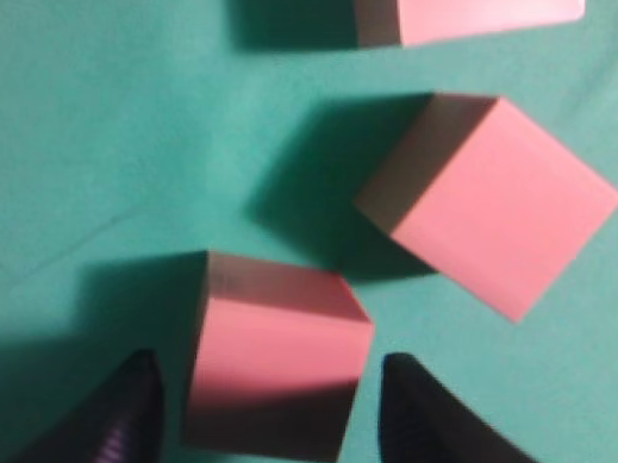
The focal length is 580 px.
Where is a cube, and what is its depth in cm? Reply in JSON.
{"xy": [274, 358], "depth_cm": 10.3}
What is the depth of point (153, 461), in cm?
10.9
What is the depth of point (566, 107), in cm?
13.1
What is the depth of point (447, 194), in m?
0.103
